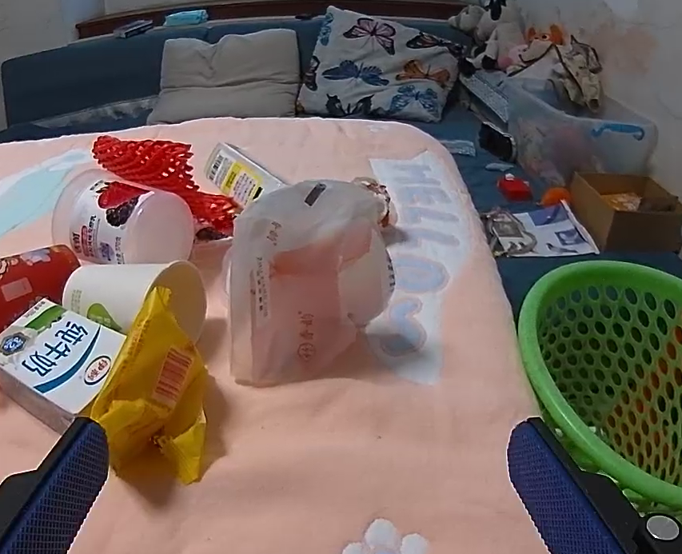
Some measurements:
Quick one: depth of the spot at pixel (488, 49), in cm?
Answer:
176.2 cm
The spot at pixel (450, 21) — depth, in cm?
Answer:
195.7 cm
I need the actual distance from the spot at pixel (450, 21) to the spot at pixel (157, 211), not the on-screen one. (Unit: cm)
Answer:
204.4 cm
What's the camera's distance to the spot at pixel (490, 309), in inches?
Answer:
14.7 in
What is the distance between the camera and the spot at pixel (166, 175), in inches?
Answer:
14.3 in
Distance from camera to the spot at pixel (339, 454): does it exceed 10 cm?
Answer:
Yes
